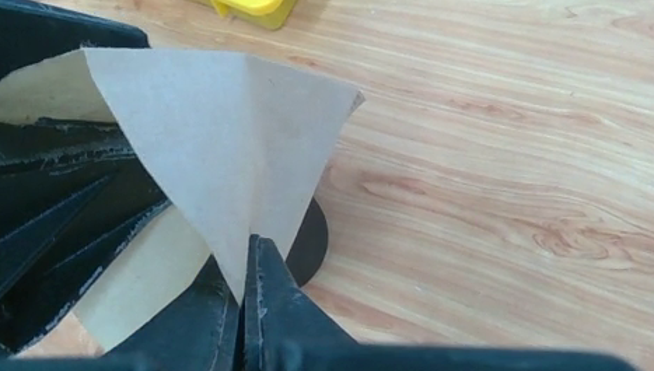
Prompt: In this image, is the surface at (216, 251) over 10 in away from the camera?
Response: Nope.

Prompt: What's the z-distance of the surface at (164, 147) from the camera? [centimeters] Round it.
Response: 13

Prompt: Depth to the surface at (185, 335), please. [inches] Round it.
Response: 3

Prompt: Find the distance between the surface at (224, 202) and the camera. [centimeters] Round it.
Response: 13

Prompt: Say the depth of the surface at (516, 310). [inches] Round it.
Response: 17

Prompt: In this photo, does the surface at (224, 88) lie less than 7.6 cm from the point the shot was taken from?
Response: Nope.

